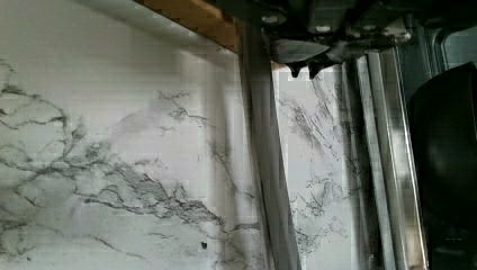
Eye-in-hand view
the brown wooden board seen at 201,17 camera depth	177 millimeters
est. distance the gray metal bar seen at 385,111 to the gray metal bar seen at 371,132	22 millimeters
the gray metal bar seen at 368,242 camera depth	324 millimeters
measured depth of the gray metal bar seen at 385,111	313 millimeters
